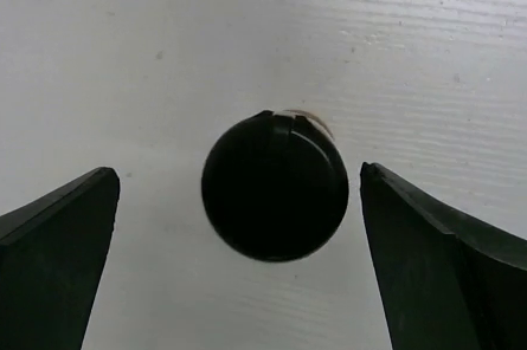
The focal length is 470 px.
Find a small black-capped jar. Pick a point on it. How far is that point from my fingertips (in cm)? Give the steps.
Where the fingertips would meet: at (238, 175), depth ~ 14.9 cm
Small black-capped jar: at (274, 175), depth ~ 12.4 cm
Forward = object depth - fingertip depth = 12.4 - 14.9 = -2.5 cm
Right of the fingertips ~ 1.0 cm
Down from the fingertips ~ -0.3 cm
Distance = sqrt(forward**2 + right**2 + down**2) = sqrt((-2.5)**2 + 1.0**2 + (-0.3)**2) = 2.7 cm
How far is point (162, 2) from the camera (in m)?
0.241
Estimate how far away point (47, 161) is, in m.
0.251
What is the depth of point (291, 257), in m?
0.124
